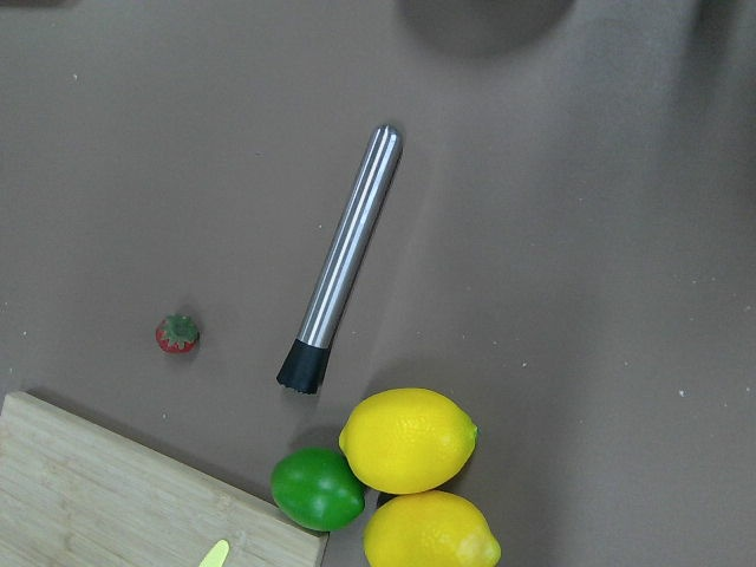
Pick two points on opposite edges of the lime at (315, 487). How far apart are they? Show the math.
Physical span ≈ 6.0 cm
Opposite edges: (291, 454), (343, 526)
Apparent span = sqrt((343 - 291)^2 + (526 - 454)^2) = 89 px
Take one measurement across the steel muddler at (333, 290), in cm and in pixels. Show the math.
Physical span ≈ 20.4 cm
Opposite edges: (295, 390), (397, 130)
Apparent span = sqrt((397 - 295)^2 + (390 - 130)^2) = 279 px
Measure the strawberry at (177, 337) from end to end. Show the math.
Physical span ≈ 3.1 cm
Opposite edges: (177, 314), (177, 353)
Apparent span = 353 - 314 = 39 px
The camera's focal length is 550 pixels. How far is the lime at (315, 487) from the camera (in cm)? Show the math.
Distance from the camera = focal length * physical span / apparent span = 550 * 6.0 / 89 = 37.1 cm
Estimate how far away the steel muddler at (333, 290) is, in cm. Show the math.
Distance from the camera = focal length * physical span / apparent span = 550 * 20.4 / 279 = 40.2 cm
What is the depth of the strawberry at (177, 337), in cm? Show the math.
Distance from the camera = focal length * physical span / apparent span = 550 * 3.1 / 39 = 43.7 cm
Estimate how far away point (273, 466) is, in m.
0.427
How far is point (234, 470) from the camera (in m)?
0.437
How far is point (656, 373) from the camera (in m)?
0.350
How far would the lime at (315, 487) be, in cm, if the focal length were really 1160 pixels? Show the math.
Distance from the camera = focal length * physical span / apparent span = 1160 * 6.0 / 89 = 78.2 cm
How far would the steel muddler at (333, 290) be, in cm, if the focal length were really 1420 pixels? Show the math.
Distance from the camera = focal length * physical span / apparent span = 1420 * 20.4 / 279 = 103.8 cm
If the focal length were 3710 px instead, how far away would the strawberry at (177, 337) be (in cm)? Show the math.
Distance from the camera = focal length * physical span / apparent span = 3710 * 3.1 / 39 = 294.9 cm
